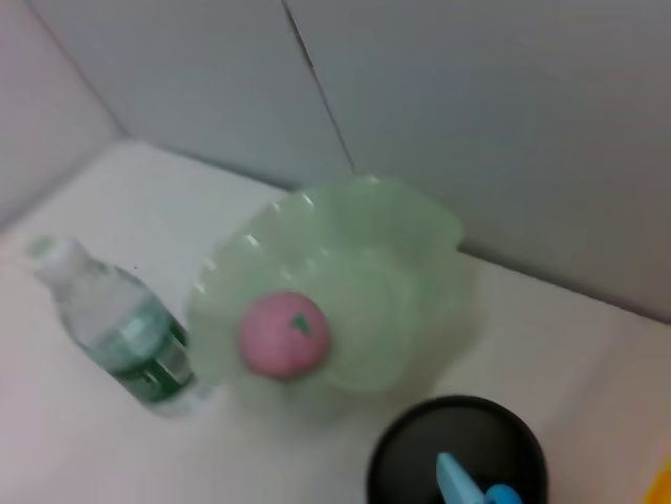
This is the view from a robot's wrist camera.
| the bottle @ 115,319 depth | 41.7 cm |
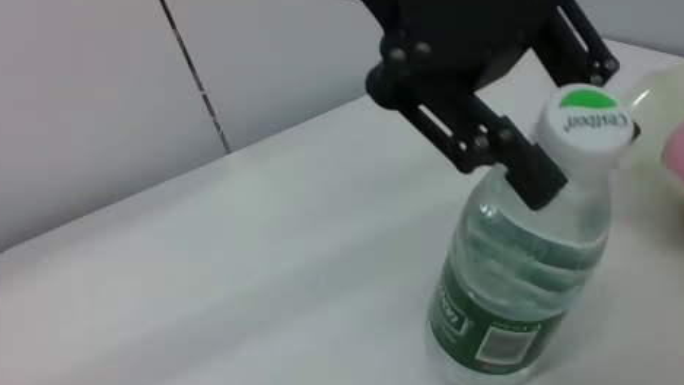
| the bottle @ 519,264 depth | 36.1 cm |
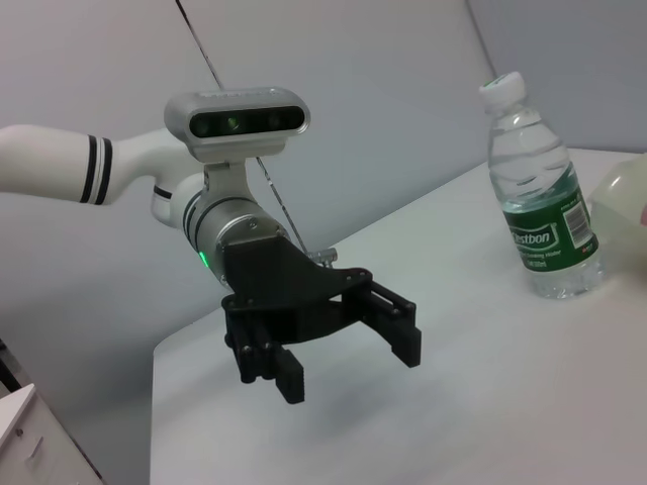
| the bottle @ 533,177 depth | 45.7 cm |
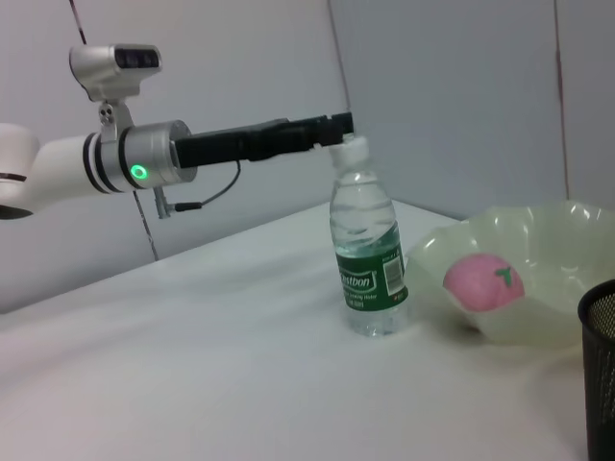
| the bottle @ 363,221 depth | 49.9 cm |
